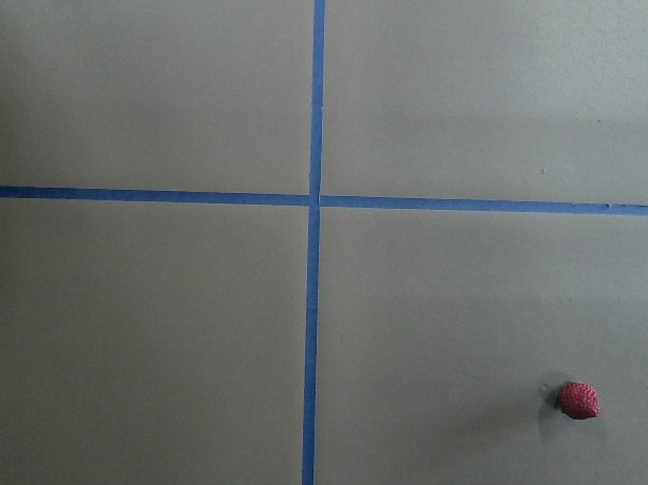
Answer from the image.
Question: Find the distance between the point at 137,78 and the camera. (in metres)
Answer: Around 0.441 metres.

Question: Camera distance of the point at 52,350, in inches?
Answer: Around 16.6 inches.

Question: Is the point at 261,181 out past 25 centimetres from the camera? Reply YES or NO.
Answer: YES.

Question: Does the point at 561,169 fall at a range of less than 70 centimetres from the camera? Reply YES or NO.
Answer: YES.

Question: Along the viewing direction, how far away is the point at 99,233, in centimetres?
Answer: Around 42.9 centimetres.

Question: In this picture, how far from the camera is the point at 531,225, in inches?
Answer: Around 17.3 inches.

